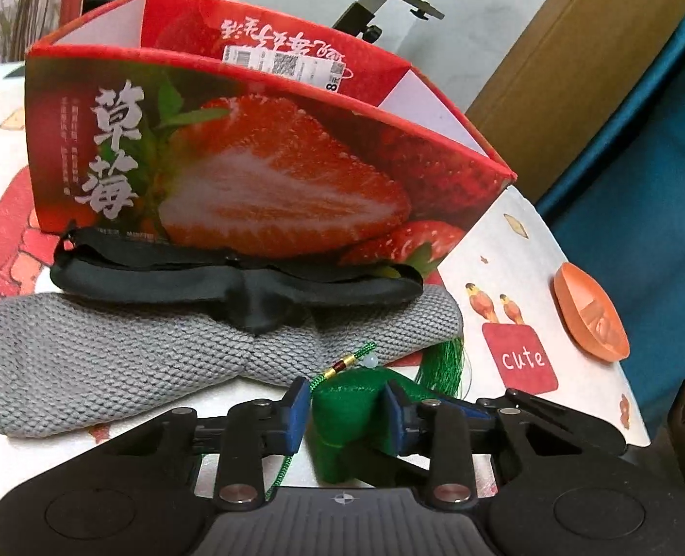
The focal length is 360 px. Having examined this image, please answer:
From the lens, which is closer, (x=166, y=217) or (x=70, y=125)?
(x=70, y=125)

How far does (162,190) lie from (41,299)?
0.302 feet

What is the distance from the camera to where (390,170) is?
207 millimetres

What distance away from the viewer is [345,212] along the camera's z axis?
22.8cm

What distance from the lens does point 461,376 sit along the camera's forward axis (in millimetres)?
263

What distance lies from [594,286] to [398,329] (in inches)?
15.89

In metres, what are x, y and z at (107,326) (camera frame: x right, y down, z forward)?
(-0.112, 0.021, 0.145)

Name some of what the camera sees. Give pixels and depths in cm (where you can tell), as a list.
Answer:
- orange dish [590, 313]
- open red strawberry box [255, 168]: 19.0 cm
- grey knitted cloth [109, 357]: 13.9 cm
- black eye mask [236, 284]: 19.5 cm
- green stuffed pouch [347, 420]: 14.4 cm

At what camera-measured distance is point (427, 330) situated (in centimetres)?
23.2

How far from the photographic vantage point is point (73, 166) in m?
0.156

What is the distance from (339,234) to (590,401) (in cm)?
34.0

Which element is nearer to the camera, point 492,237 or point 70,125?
point 70,125

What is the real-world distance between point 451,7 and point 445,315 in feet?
3.367

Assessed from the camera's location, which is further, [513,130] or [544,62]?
[513,130]

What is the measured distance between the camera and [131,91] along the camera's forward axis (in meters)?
0.137

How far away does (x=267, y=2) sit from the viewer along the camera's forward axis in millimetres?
854

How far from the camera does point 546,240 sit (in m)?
0.543

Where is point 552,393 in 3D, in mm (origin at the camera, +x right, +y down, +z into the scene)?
(207, 111, 302)
